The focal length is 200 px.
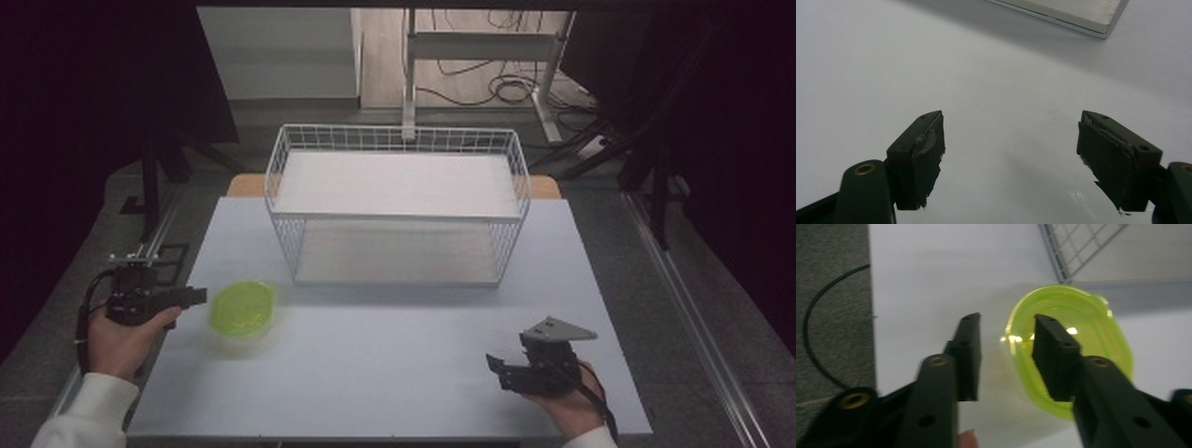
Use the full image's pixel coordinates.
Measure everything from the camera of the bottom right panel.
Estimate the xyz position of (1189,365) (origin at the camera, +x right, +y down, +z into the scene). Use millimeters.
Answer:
(255, 38, 264)

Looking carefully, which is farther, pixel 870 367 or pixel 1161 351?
pixel 870 367

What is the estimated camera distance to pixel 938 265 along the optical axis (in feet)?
0.694

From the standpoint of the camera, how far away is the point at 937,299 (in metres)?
0.199

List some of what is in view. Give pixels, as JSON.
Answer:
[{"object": "black cable", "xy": [805, 325]}, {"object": "container", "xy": [1095, 326]}]

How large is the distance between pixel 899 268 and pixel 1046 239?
0.614 ft

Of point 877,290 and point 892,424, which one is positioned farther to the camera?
point 877,290

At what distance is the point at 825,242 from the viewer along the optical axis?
91.9cm

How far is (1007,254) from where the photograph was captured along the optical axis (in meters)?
0.243

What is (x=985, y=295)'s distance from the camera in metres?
0.216

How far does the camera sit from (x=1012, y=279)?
232 mm

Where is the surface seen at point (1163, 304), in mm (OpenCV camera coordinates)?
(245, -47, 290)

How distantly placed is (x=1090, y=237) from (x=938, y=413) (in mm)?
299

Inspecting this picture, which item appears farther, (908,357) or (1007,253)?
(1007,253)

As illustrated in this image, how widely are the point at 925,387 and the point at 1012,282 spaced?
0.189m

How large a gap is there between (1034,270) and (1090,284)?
0.070 m

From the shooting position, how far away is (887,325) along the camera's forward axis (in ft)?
0.587

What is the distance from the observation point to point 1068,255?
0.252 meters
